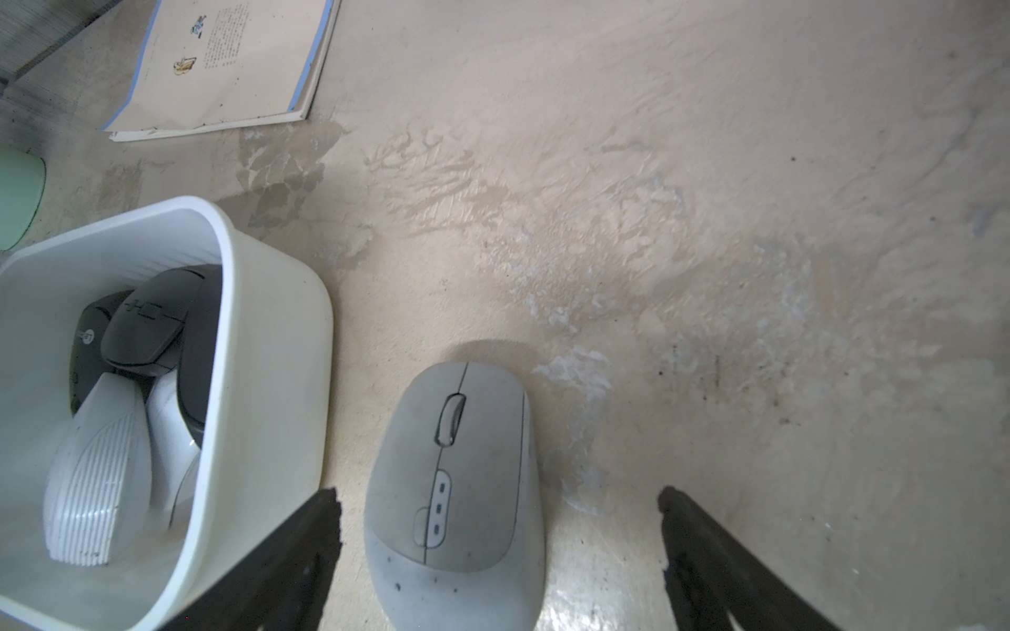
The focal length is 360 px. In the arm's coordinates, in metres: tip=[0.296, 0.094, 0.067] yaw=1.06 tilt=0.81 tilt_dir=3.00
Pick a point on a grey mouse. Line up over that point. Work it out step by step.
Grey mouse: pixel (458, 481)
Spot straight below the gripper: (535, 491)
Error right in the picture ≈ -0.025 m
Error up in the picture ≈ 0.003 m
Picture right, in the arm's axes = (cos(yaw), sin(yaw)) = (cos(1.06), sin(1.06)) = (0.489, 0.872)
Picture up, in the arm's axes = (-sin(yaw), cos(yaw)) = (-0.872, 0.489)
Move = error right × picture right + error up × picture up = -0.025 × (0.489, 0.872) + 0.003 × (-0.872, 0.489) = (-0.015, -0.020) m
New position = tip + move = (0.296, 0.094) + (-0.015, -0.020) = (0.281, 0.074) m
Distance to move = √((-0.015)² + (-0.020)²) = 0.025 m
Already lined up (within 0.02 m)? 0.025 ≥ 0.02, so no
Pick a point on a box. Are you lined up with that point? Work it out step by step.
Box: pixel (272, 339)
Spot straight below the gripper: (535, 491)
Error right in the picture ≈ -0.105 m
Error up in the picture ≈ 0.052 m
Picture right, in the arm's axes = (cos(yaw), sin(yaw)) = (cos(1.06), sin(1.06)) = (0.489, 0.872)
Picture up, in the arm's axes = (-sin(yaw), cos(yaw)) = (-0.872, 0.489)
Move = error right × picture right + error up × picture up = -0.105 × (0.489, 0.872) + 0.052 × (-0.872, 0.489) = (-0.097, -0.066) m
New position = tip + move = (0.296, 0.094) + (-0.097, -0.066) = (0.199, 0.028) m
Distance to move = √((-0.097)² + (-0.066)²) = 0.117 m
Lined up (within 0.02 m)? 0.117 ≥ 0.02, so no
